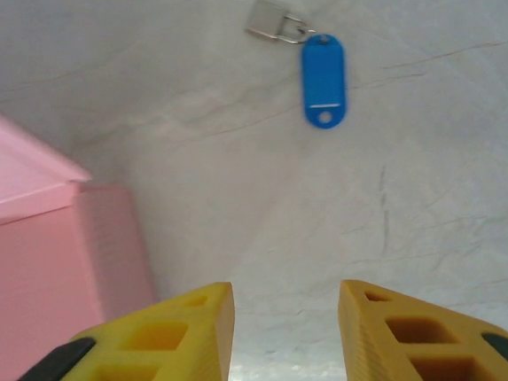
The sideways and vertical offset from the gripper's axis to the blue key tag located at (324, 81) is 2.1 cm to the right and 3.4 cm up.
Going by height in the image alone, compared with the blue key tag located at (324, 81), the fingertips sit lower.
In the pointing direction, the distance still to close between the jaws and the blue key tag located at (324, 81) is 11.1 cm.
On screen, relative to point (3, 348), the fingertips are higher.
